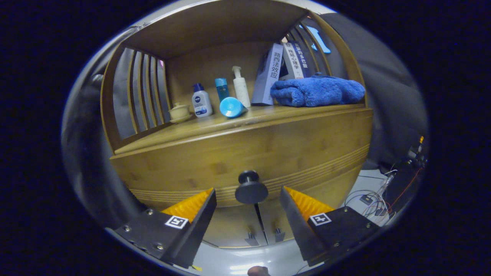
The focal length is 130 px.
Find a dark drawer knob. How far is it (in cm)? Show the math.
Location: (251, 188)
Endpoints: (238, 187), (266, 187)
Apparent span = 266 − 238 = 28 px
True span ≈ 3.1 cm
Depth = focal length × true span ÷ apparent span = 130 × 3.1 ÷ 28 = 14.4 cm
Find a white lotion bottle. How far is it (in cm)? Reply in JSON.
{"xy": [201, 101], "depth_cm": 37.9}
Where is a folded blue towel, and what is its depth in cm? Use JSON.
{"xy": [317, 91], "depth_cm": 15.5}
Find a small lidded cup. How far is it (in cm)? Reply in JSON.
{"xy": [179, 112], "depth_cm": 37.6}
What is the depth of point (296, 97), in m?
0.174
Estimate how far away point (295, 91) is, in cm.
17.3
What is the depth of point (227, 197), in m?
0.174
